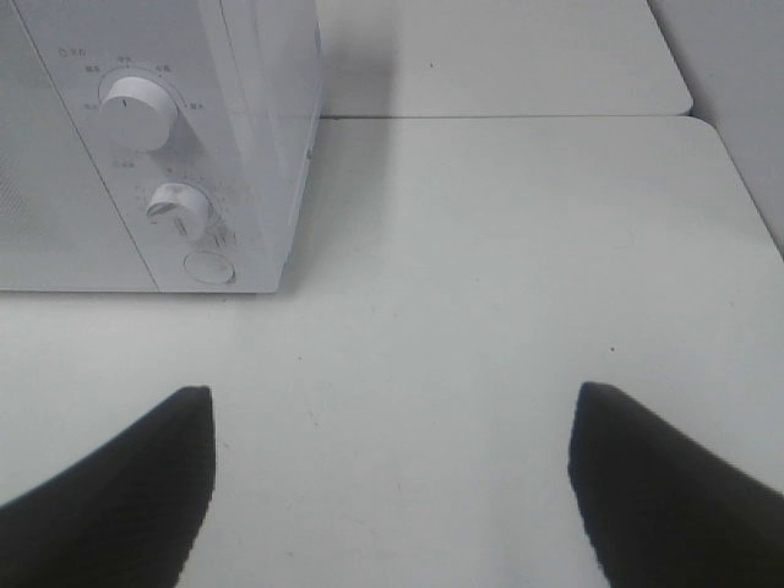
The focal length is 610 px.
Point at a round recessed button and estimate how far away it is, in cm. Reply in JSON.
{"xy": [205, 266], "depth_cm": 44.5}
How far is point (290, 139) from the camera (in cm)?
48.9
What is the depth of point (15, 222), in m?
0.420
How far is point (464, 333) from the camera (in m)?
0.457
